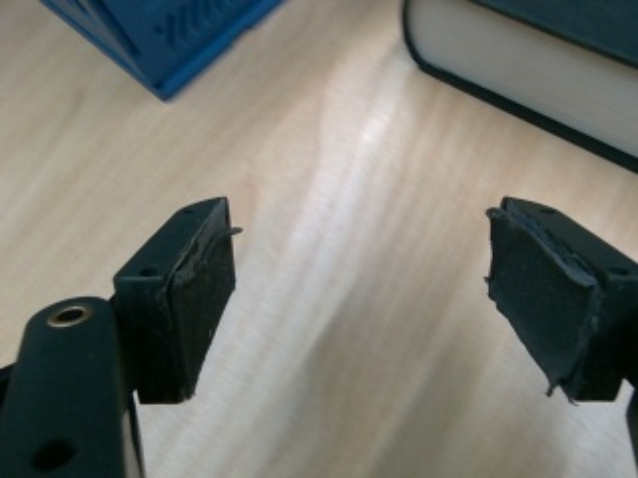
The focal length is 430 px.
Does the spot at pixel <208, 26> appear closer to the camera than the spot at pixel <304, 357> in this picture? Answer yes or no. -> no
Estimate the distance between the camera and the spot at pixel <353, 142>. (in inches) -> Approximately 6.1in.
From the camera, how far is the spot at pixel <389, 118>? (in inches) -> Estimated at 6.1in.
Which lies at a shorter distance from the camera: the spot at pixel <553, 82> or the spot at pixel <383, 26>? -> The spot at pixel <553, 82>.
